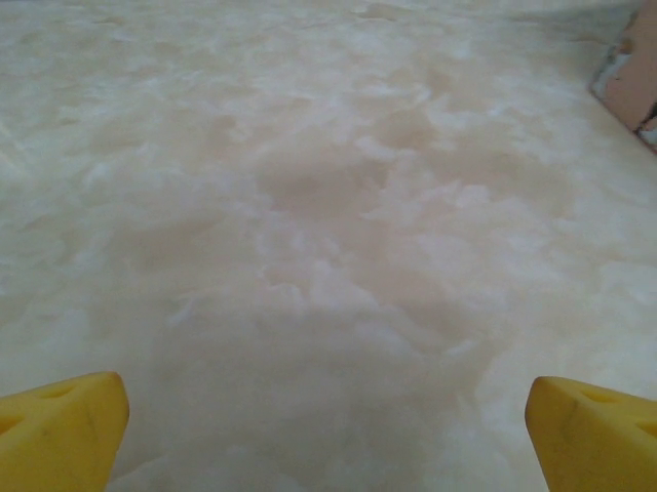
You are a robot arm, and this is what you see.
Which one's nearer, point (279, 26) or point (512, 399)? Answer: Between point (512, 399) and point (279, 26), the nearer to the camera turns out to be point (512, 399).
Taking depth into account, what's the distance between point (279, 26) and point (78, 25)? Answer: Measured in 3D, the distance from point (279, 26) to point (78, 25) is 0.160 metres.
Tell me if point (42, 302) is nearer to the camera than 0.3 metres. Answer: Yes.
